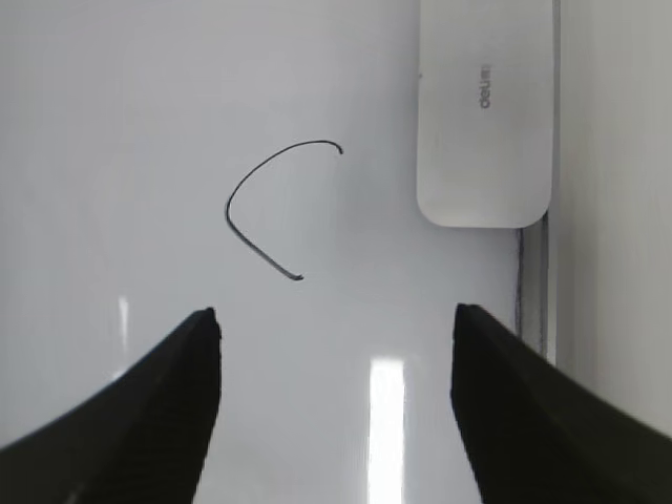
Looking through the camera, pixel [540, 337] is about 263 mm away.
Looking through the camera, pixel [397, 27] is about 284 mm away.
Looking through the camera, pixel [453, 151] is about 272 mm away.
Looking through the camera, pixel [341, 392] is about 279 mm away.
